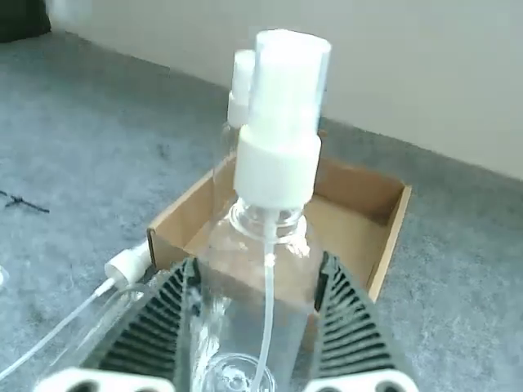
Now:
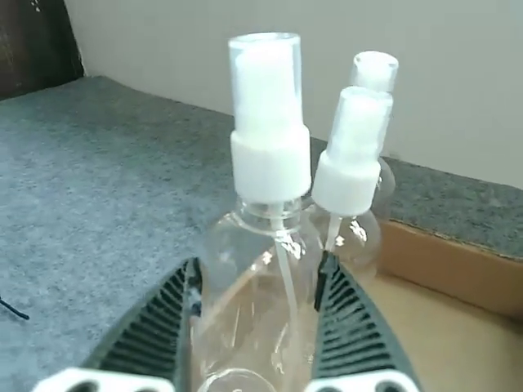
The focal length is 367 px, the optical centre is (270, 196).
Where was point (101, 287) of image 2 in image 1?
[99, 196]
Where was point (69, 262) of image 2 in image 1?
[71, 180]
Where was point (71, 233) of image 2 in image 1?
[68, 160]
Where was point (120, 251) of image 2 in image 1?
[110, 173]
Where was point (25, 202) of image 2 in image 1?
[24, 137]
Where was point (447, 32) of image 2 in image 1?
[357, 20]
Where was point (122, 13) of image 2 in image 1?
out of view
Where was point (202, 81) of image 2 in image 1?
[166, 43]
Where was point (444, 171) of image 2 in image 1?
[355, 127]
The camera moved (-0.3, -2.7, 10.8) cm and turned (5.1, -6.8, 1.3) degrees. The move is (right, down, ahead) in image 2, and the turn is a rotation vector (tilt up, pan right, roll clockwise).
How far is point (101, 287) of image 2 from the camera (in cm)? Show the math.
Same point in image 1: (99, 196)
Lens distortion: small
With the camera's turn undone = (99, 196) rotated by (-5.1, 6.8, -1.3) degrees = (149, 231)
Disparity in y = 231 - 287 = -56 px
Pixels from centre = 231 - 196 = 35 px
Depth = (focal length * move down - pixels from centre * move ahead) / disparity = (367 * (-2.7) - 35 * 10.8) / (-56) = (-990.9 - 378) / (-56) = -1368.9 / (-56) = 24.4 cm
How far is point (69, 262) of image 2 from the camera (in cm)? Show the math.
Same point in image 1: (71, 180)
Lens distortion: small
With the camera's turn undone = (71, 180) rotated by (-5.1, 6.8, -1.3) degrees = (124, 217)
Disparity in x = 124 - 69 = 55 px
Pixels from centre = 124 - 270 = -146 px
Depth = (focal length * move right - pixels from centre * move ahead) / disparity = (367 * (-0.3) - (-146) * 10.8) / 55 = (-110.1 - (-1576.8)) / 55 = 1466.7 / 55 = 26.7 cm
